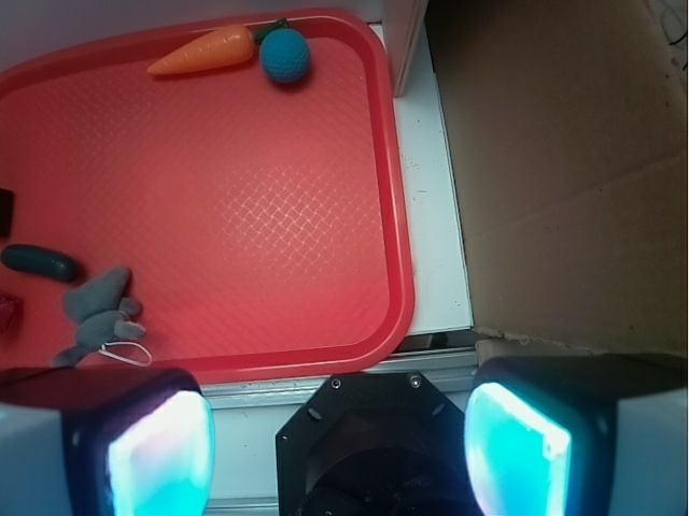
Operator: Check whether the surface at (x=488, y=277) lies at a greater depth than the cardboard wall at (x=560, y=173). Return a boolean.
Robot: true
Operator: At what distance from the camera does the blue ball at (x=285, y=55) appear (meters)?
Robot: roughly 0.274 m
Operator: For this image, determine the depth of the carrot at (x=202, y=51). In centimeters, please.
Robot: roughly 28.8 cm
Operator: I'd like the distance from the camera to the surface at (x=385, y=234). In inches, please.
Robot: roughly 11.5 in
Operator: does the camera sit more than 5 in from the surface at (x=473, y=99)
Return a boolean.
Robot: true
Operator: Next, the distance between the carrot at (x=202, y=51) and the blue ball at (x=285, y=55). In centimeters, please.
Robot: roughly 7.4 cm
